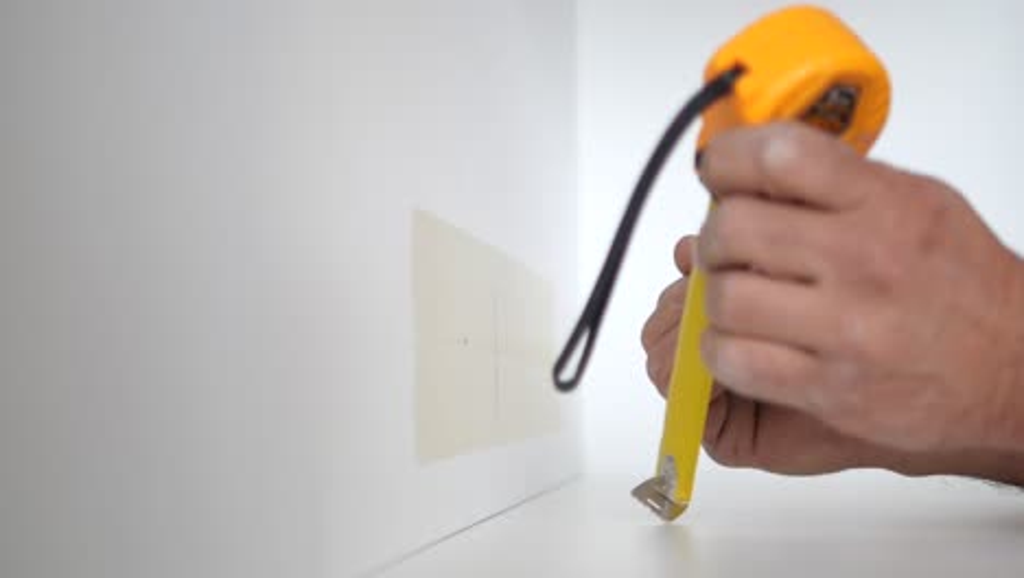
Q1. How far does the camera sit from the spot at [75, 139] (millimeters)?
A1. approximately 410 millimeters

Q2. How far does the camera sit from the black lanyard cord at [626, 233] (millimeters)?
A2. approximately 418 millimeters

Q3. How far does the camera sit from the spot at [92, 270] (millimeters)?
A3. approximately 415 millimeters

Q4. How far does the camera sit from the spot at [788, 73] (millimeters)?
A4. approximately 414 millimeters

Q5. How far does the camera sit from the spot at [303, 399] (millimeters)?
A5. approximately 544 millimeters

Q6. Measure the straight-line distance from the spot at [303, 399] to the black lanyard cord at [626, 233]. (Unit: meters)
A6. approximately 0.197 meters

